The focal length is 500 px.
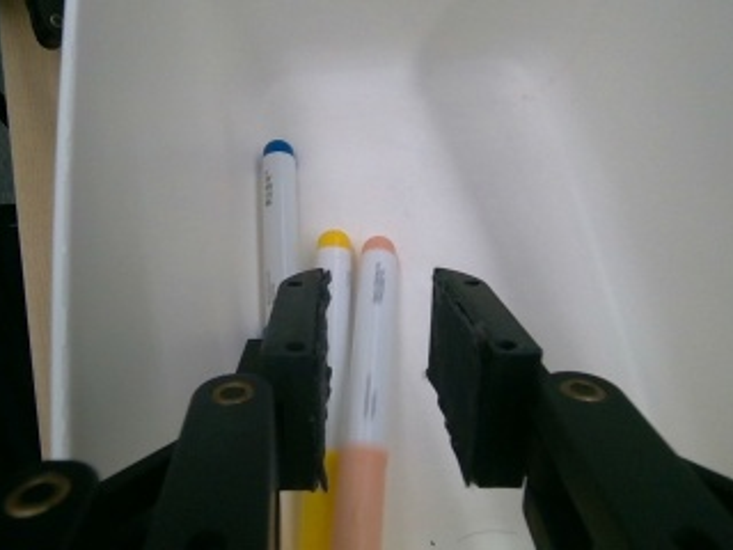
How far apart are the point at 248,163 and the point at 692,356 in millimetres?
200

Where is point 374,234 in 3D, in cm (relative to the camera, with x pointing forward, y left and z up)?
(22.6, -0.3, 1.8)

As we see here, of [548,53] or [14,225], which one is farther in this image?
[14,225]

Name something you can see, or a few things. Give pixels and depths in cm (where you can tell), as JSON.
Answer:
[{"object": "peach marker", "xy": [372, 379], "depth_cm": 19.7}, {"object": "yellow marker", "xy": [335, 310]}, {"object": "blue-capped marker", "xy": [278, 216], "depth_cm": 20.7}]

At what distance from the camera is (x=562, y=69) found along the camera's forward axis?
0.25m

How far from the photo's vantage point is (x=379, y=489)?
186 millimetres

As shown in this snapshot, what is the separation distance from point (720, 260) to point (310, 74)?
0.19 meters

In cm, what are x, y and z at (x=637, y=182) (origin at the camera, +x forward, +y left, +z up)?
(21.7, -11.5, 3.9)

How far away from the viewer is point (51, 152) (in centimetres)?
23.5

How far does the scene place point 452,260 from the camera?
22.6 cm

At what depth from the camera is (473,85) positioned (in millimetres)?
255

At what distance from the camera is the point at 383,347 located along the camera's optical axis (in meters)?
0.20

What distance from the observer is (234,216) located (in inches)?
7.82

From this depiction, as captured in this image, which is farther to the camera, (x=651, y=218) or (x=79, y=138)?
(x=651, y=218)

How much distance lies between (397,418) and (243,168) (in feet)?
0.41

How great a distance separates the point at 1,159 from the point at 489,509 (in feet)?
3.41

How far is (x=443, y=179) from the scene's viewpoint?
9.37 inches

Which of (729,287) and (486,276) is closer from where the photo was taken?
(729,287)
